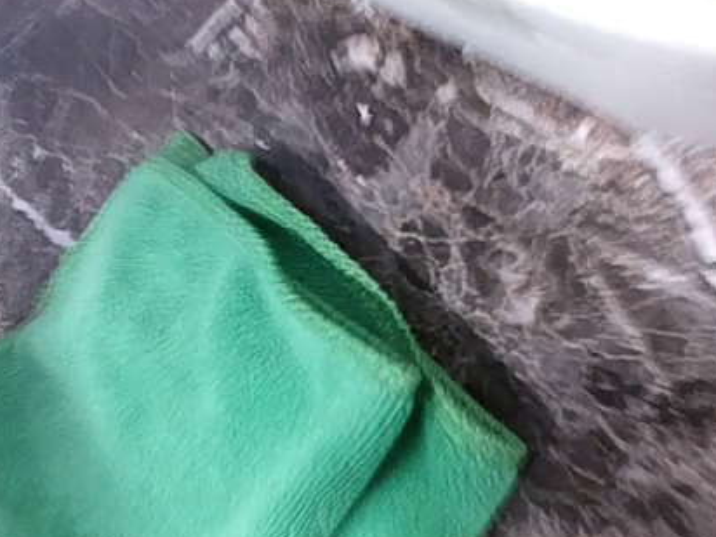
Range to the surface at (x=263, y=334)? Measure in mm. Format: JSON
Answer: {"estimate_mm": 142}
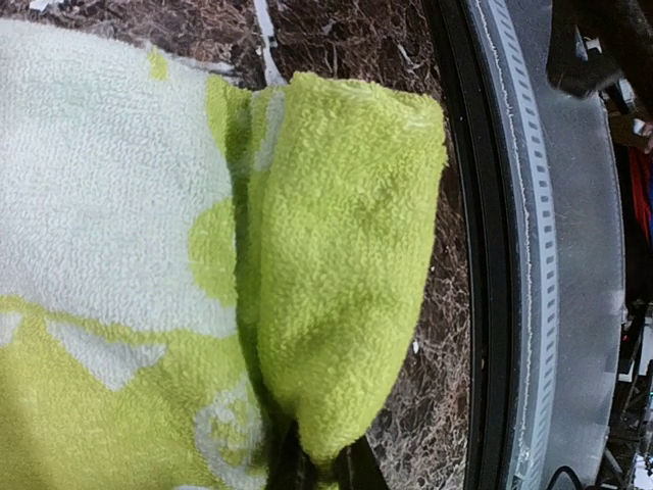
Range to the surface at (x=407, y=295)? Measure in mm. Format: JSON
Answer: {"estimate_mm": 75}
